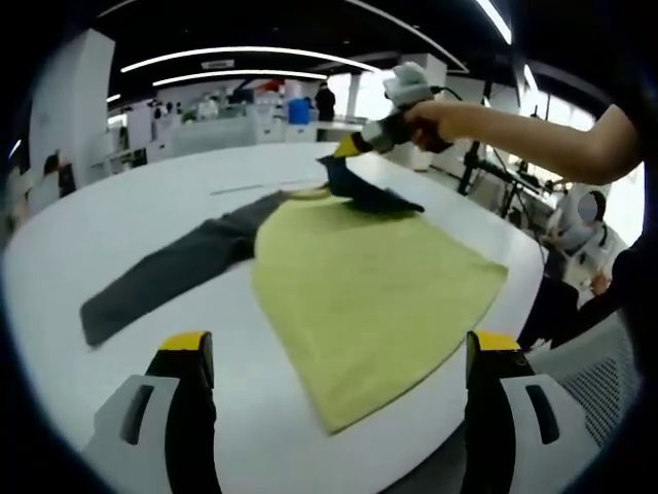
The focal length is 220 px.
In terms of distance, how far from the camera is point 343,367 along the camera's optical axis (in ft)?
0.560

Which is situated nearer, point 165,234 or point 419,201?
point 165,234

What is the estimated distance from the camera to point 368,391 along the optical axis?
5.97 inches

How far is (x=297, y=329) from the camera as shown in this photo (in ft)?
0.668

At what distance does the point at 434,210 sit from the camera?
1.654 ft

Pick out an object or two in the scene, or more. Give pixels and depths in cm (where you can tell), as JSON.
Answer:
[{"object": "seated person", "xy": [582, 221]}, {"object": "yellow-green template", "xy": [369, 287], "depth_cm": 26.4}, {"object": "dark garment", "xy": [165, 272], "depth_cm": 23.0}, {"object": "white round table", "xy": [123, 206]}, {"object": "mesh chair", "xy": [607, 387]}]

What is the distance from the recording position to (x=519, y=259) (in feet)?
1.185

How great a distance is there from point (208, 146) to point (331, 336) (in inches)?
46.79

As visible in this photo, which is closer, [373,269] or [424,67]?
[373,269]

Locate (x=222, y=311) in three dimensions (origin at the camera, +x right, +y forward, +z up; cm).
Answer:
(-12.7, 20.8, -7.6)

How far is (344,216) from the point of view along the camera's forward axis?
399 mm

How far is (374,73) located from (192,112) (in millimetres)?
4836

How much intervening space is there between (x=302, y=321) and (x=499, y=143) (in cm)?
32.2

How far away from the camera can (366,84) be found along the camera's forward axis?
4.627 metres

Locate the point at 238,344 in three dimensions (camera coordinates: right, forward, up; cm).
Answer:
(-9.7, 17.9, -9.8)

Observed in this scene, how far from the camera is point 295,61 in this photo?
4.240 meters

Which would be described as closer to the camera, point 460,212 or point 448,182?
point 460,212

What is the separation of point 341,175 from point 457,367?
0.345 metres
